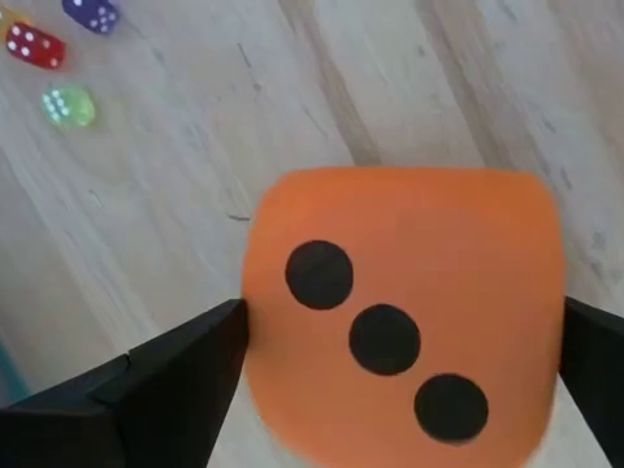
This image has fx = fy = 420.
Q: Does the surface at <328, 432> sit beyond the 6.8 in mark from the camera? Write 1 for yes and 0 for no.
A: 0
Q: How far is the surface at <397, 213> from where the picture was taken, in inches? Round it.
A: 4
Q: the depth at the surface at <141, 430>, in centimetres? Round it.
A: 7
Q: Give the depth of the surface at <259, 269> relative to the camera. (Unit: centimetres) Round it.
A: 10
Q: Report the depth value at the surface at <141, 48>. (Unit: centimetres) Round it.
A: 17
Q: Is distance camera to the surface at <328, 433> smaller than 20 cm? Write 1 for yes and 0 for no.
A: 1
